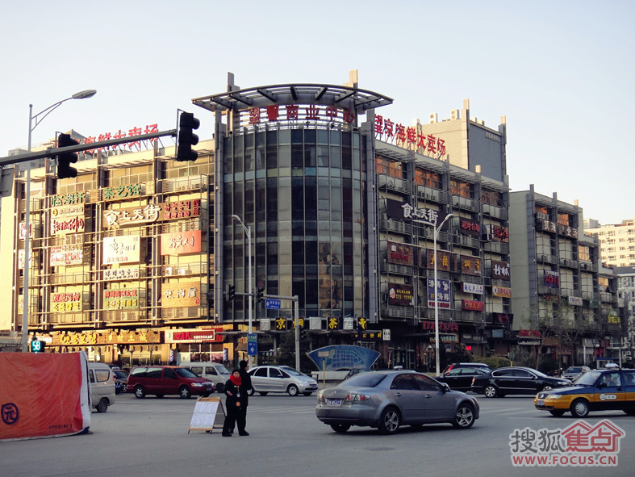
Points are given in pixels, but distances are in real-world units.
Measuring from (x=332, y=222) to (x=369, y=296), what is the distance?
7.28 m

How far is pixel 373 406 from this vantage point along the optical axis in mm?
18737

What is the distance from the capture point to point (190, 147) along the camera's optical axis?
18.1 metres

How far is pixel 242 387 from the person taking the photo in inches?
757

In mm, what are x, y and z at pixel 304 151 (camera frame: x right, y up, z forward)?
(-1088, 7351, 70746)

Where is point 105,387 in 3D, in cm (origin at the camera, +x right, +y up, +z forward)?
(-776, -546, 3069)

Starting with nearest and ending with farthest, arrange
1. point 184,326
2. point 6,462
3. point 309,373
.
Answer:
point 6,462 → point 309,373 → point 184,326

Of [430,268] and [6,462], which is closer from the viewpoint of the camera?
[6,462]

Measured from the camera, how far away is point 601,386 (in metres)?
23.1

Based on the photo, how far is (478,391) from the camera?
39.2 meters

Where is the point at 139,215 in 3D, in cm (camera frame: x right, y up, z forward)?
(-1649, 216, 7755)

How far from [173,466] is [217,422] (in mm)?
6593

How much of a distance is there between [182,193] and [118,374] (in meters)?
29.9

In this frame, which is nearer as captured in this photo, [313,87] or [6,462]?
[6,462]

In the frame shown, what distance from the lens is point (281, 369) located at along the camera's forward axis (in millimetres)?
45096

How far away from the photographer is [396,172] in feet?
257

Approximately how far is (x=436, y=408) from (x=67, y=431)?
29.8 ft

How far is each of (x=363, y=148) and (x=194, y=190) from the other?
15.7m

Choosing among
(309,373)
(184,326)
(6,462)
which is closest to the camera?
(6,462)

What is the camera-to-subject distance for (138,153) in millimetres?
78801

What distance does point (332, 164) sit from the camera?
2812 inches

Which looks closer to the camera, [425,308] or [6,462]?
[6,462]

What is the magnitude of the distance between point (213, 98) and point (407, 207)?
20086 millimetres
